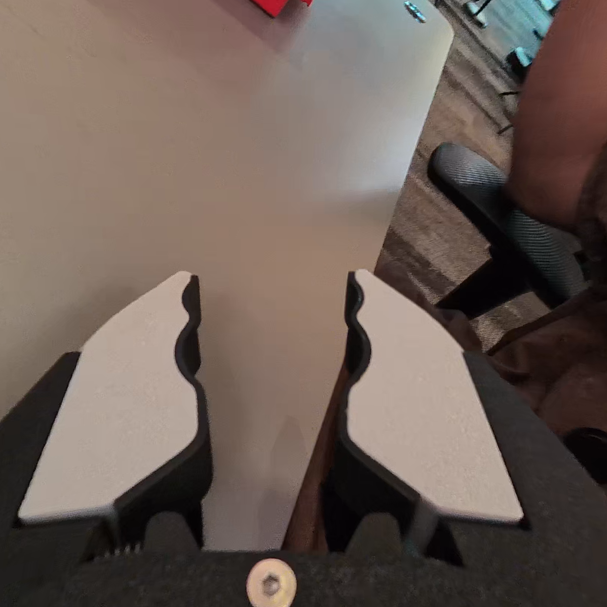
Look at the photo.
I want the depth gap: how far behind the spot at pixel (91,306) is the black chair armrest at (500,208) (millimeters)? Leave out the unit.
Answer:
241
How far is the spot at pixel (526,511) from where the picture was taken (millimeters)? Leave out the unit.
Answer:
63
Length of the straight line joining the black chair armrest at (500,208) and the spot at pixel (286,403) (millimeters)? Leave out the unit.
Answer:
318
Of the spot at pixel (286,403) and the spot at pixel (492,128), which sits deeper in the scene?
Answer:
spot at pixel (492,128)
